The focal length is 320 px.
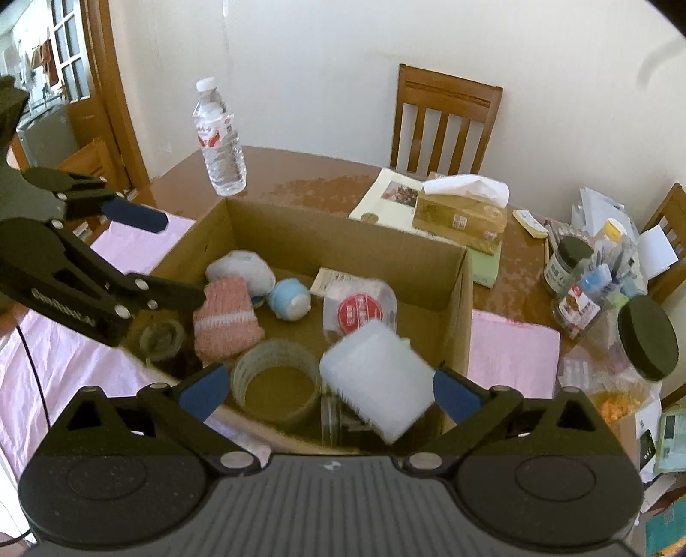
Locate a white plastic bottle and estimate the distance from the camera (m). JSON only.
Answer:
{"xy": [380, 377], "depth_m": 0.226}

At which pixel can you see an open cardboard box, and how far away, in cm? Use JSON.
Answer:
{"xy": [339, 236], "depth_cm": 34.5}

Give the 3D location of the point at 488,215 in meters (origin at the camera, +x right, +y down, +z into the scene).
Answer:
(0.216, -0.108, 0.392)

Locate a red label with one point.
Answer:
(360, 313)

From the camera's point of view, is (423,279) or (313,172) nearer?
(423,279)

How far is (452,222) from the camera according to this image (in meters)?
0.417

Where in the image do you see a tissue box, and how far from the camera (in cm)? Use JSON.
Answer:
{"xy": [461, 214], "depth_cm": 40.3}

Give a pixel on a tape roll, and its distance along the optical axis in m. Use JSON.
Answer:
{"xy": [277, 386], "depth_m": 0.316}

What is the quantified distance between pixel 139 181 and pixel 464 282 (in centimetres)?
232.8

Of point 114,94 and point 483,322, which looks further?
point 114,94

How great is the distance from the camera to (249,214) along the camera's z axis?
36.4 cm

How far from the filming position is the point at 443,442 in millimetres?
62

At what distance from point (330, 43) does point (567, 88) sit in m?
0.922

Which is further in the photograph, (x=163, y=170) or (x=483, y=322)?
(x=163, y=170)

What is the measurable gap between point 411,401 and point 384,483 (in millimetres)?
175

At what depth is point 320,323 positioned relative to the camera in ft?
1.202

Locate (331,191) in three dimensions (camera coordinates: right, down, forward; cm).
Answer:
(-0.2, -18.6, 55.8)

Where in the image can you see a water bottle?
(219,137)

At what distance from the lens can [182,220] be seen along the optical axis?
49.9 centimetres

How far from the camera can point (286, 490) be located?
48mm

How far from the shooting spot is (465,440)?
6.2 centimetres

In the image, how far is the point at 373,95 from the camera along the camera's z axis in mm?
1093

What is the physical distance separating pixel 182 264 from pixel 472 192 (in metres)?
0.380
